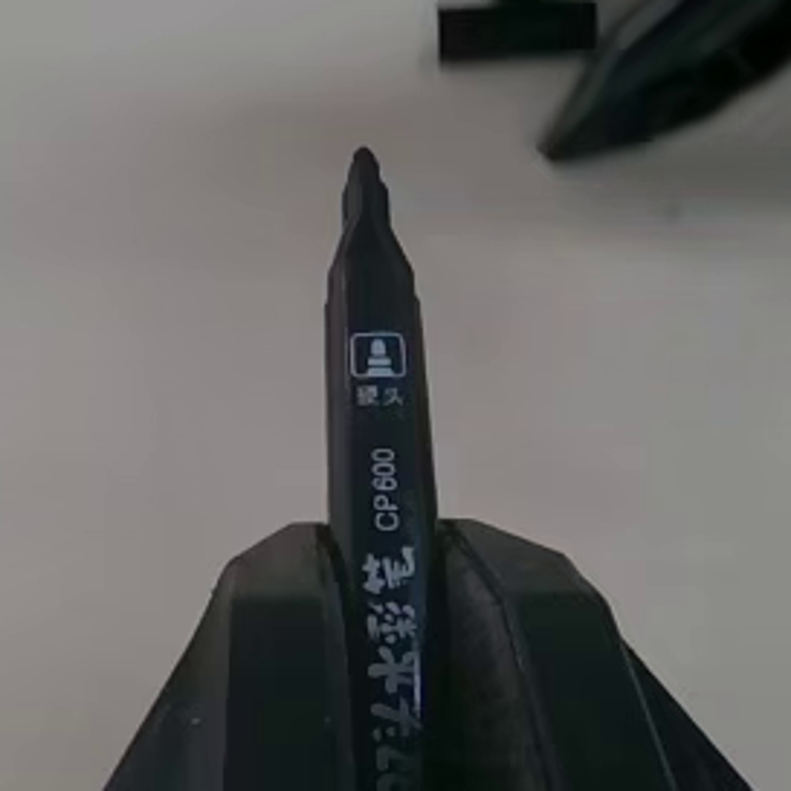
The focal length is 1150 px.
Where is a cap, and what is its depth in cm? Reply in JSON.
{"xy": [514, 33], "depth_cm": 23.0}
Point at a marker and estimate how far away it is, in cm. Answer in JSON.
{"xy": [383, 392], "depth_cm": 9.7}
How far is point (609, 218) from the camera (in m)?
0.196
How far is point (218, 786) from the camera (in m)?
0.062
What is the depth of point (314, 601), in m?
0.077
